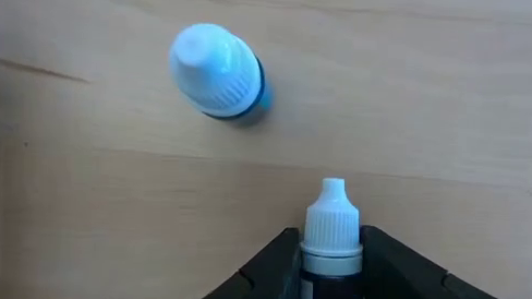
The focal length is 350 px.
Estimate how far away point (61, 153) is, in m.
0.105
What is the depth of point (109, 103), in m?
0.103
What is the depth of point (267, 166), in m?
0.102
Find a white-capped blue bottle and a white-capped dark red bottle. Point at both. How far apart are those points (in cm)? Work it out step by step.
White-capped blue bottle: pixel (216, 70), depth: about 6.3 cm
White-capped dark red bottle: pixel (329, 214), depth: about 9.3 cm
Gap in the image plane: about 3.7 cm
Depth gap = 9.3 - 6.3 = 3.0 cm
Distance = sqrt(gap in the image plane^2 + depth gap^2) = sqrt(3.7^2 + 3.0^2) = 4.8 cm
